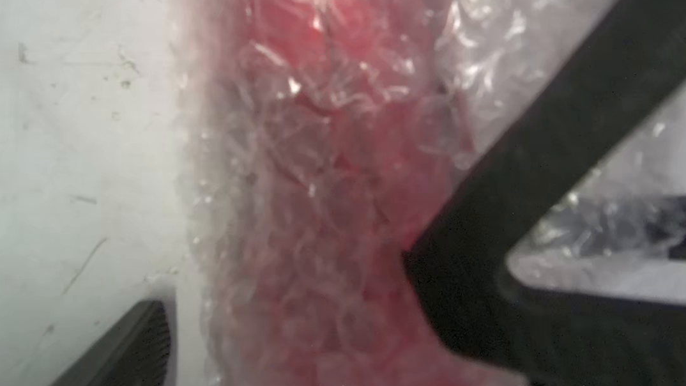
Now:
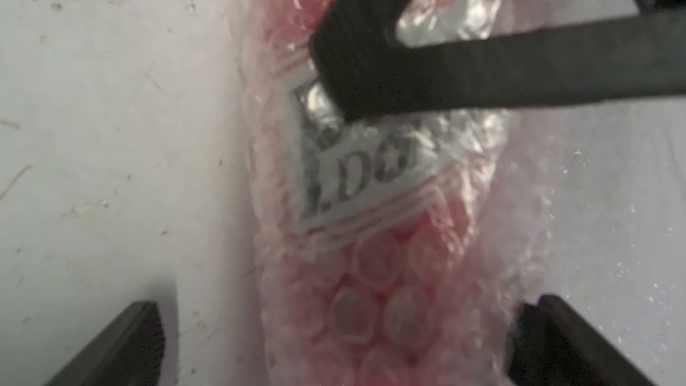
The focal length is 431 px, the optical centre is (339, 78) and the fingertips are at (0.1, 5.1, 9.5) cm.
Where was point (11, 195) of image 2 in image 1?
[89, 269]
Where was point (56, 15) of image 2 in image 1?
[125, 92]
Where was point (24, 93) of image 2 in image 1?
[99, 169]
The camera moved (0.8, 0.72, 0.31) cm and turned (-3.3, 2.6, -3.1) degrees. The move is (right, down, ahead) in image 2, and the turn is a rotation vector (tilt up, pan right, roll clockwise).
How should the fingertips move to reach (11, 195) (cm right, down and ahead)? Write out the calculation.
In image 1: (89, 269)
Lens distortion: small
Corrected for the turn = (89, 269) rotated by (3.3, -2.6, 3.1) degrees = (59, 231)
Shift in x = 59 - 11 = 48 px
Pixels from centre = 59 - 339 = -280 px
Depth = (focal length * move right - pixels from centre * move ahead) / shift = (431 * 0.8 - (-280) * 0.31) / 48 = (344.8 - (-86.8)) / 48 = 431.6 / 48 = 9.0 cm
Right of the camera ≈ -6.9 cm
Down from the camera ≈ 2.3 cm
Offset = (right, down, depth) - fingertips = (-6.9, 2.3, 9.0) - (0.1, 5.1, 9.5) = (-7.0, -2.8, -0.5) cm
Between the fingers? no
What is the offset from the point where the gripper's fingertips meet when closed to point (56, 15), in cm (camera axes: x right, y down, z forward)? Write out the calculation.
In image 1: (125, 92)
Lens distortion: small
Corrected for the turn = (125, 92) rotated by (3.3, -2.6, 3.1) degrees = (100, 55)
Shift in x = 100 - 56 = 44 px
Pixels from centre = 100 - 339 = -239 px
Depth = (focal length * move right - pixels from centre * move ahead) / shift = (431 * 0.8 - (-239) * 0.31) / 44 = (344.8 - (-74.09)) / 44 = 418.89 / 44 = 9.5 cm
Right of the camera = (x - centre x) * depth / focal length = (56 - 339) * 9.5 / 431 = -6.2 cm
Down from the camera = (y - centre y) * depth / focal length = (15 - 78) * 9.5 / 431 = -1.4 cm
Offset = (right, down, depth) - fingertips = (-6.2, -1.4, 9.5) - (0.1, 5.1, 9.5) = (-6.3, -6.5, 0.0) cm
Between the fingers? no
